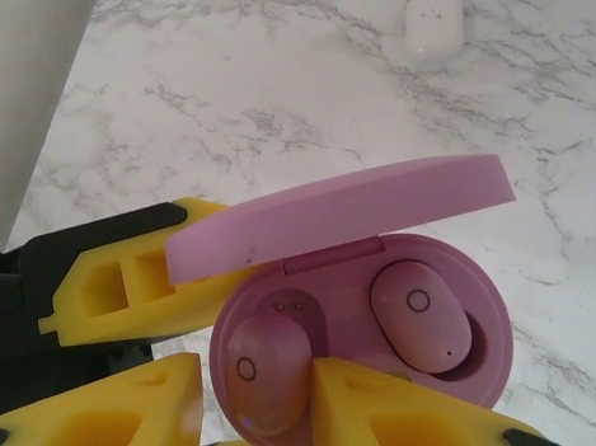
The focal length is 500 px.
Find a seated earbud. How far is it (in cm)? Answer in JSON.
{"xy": [419, 313], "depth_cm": 9.1}
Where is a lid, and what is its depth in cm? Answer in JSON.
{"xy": [362, 205], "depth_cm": 6.8}
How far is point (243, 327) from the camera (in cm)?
9.4
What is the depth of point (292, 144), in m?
0.46
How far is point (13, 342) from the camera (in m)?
0.11
